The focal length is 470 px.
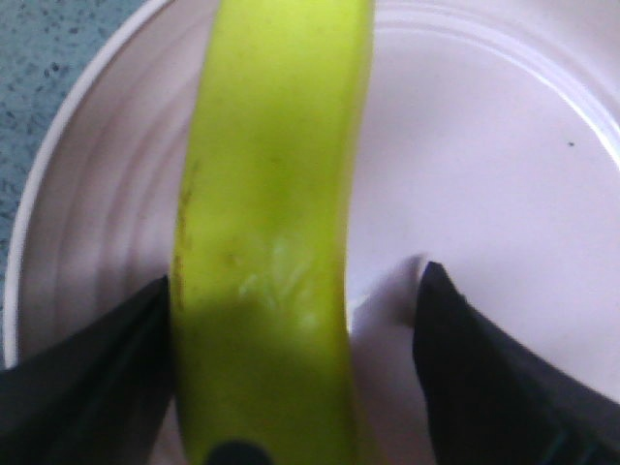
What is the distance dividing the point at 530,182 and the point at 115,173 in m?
0.119

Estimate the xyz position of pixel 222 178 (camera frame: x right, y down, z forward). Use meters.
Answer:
(-0.018, -0.006, 0.094)

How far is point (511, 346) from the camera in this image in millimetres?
86

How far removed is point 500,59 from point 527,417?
10.9 cm

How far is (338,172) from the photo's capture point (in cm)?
10.2

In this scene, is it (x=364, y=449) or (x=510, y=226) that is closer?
(x=364, y=449)

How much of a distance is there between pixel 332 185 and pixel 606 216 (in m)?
0.098

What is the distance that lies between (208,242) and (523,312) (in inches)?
3.88

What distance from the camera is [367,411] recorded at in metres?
0.133

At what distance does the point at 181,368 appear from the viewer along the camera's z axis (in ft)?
0.318

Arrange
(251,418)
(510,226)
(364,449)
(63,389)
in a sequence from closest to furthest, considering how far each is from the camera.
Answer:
(63,389)
(251,418)
(364,449)
(510,226)

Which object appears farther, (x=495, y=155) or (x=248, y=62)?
(x=495, y=155)

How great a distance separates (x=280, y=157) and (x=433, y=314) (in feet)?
0.174

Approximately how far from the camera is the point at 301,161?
0.097 meters

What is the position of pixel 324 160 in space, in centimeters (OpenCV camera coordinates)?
(0.3, -1.1, 9.9)

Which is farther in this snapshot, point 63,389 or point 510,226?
point 510,226

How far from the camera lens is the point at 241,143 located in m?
0.095

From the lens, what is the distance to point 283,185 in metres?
0.095

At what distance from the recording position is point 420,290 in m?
0.123

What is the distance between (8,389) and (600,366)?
0.489 ft

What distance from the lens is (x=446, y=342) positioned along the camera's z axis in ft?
0.347

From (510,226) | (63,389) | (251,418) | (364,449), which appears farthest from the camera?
(510,226)

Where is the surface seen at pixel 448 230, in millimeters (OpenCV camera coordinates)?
(41, 6, 142)
